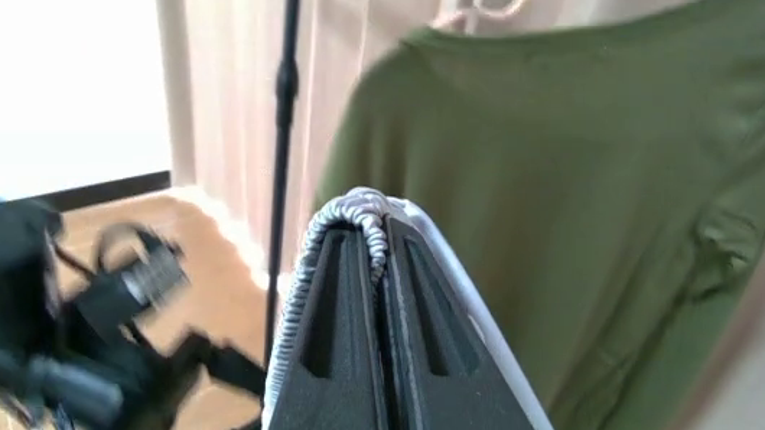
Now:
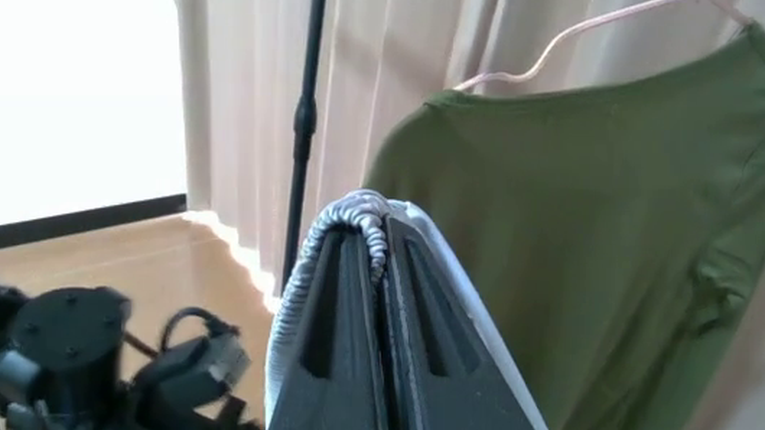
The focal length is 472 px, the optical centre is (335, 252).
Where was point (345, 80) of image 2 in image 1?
[329, 42]
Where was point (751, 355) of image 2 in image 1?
[751, 318]
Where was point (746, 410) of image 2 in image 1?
[745, 373]
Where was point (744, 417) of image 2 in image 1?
[741, 380]
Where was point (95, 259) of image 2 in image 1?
[80, 239]
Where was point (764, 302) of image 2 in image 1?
out of view
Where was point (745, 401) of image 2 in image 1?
[744, 365]
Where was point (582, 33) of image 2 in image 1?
out of view
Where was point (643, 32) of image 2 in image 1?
out of view
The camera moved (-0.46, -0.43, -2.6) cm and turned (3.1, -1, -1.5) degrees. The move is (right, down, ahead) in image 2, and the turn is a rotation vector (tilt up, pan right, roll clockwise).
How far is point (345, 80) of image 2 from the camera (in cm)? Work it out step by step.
In image 1: (329, 42)
Lens distortion: small
Without the rotation = (329, 42) rotated by (-3.1, 1, 1.5) degrees = (342, 72)
Disparity in y = 72 − 80 = -8 px, too small to triangulate
Depth ≈ 77.5 cm
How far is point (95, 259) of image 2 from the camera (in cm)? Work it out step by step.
In image 1: (80, 239)
Lens distortion: small
Without the rotation = (80, 239) rotated by (-3.1, 1, 1.5) degrees = (91, 258)
Disparity in x = 91 − 95 = -4 px, too small to triangulate
Depth ≈ 163.7 cm
